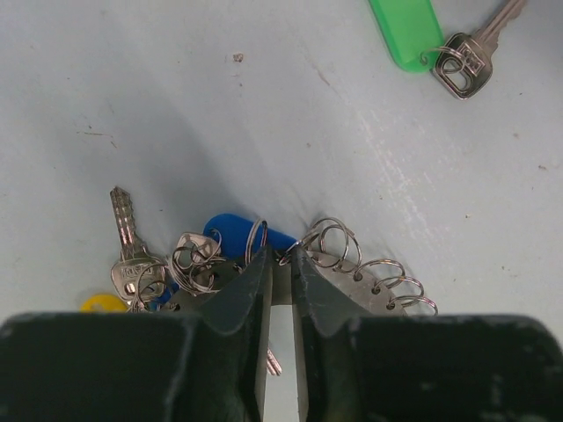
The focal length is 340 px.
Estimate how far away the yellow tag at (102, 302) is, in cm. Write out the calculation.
True span ~ 1.9 cm
Opposite edges: (84, 302), (123, 302)
Apparent span = 123 - 84 = 39 px
Distance = focal length * true span / apparent span = 340 * 1.9 / 39 = 16.6 cm
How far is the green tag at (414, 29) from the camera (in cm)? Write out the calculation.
True span ~ 2.2 cm
Opposite edges: (385, 40), (436, 21)
Apparent span = sqrt((436 - 385)**2 + (40 - 21)**2) = 54 px
Distance = focal length * true span / apparent span = 340 * 2.2 / 54 = 13.9 cm
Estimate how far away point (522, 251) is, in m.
0.17
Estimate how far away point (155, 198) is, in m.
0.15
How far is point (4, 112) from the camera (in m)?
0.14
